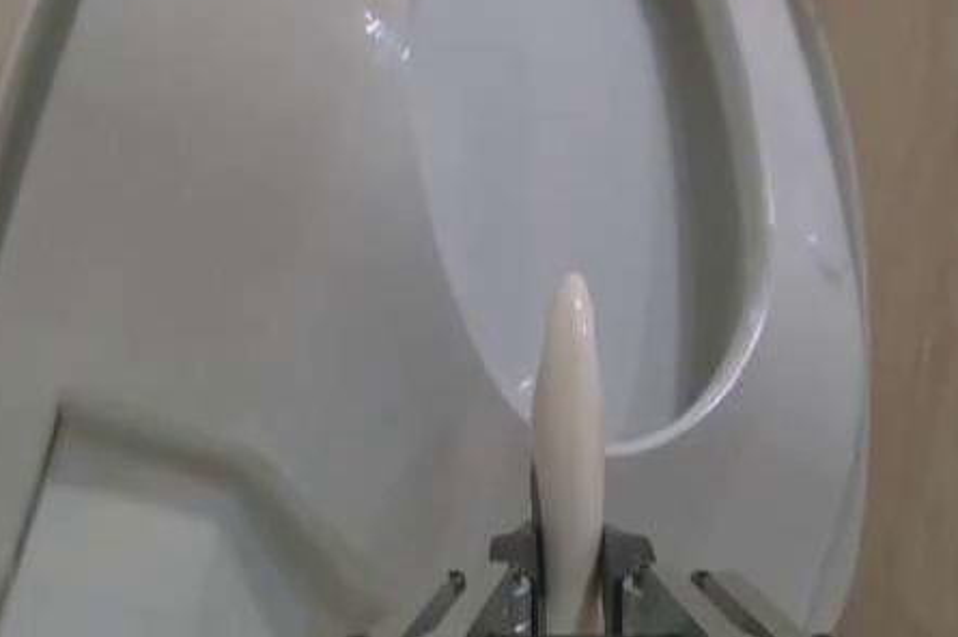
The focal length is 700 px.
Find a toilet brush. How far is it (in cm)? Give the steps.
Position in the image: (571, 435)
Endpoints: (532, 454), (603, 454)
Apparent size = 603 − 532 = 71 px
True size ≈ 1.9 cm
Distance from the camera = focal length × true size / apparent size = 700 × 1.9 / 71 = 18.7 cm
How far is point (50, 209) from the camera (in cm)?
19.7
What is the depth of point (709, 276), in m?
0.38
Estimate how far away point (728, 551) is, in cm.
34.8
